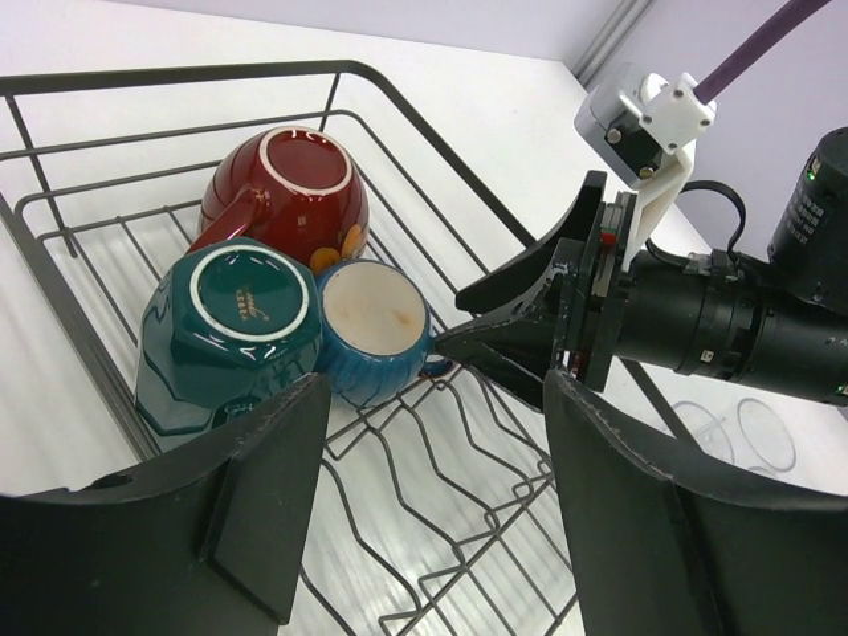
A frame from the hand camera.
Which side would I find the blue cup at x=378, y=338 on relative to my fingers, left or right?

left

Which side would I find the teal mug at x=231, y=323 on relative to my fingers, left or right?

left

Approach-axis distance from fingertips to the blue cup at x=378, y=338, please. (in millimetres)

approx. 95 mm

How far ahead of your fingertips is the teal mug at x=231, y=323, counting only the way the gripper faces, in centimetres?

approx. 4.5 cm

